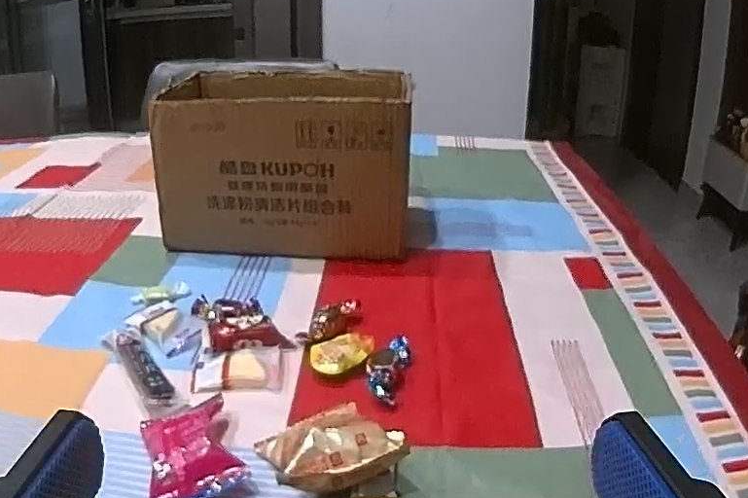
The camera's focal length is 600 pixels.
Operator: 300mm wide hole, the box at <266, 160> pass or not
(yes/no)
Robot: Yes.
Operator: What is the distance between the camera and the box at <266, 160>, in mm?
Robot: Approx. 519mm.
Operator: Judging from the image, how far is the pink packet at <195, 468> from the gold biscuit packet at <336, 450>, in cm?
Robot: Approx. 7.9cm.
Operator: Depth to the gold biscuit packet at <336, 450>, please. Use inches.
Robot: Approx. 11.5in.
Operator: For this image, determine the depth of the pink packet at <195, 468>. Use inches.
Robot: Approx. 11.8in.
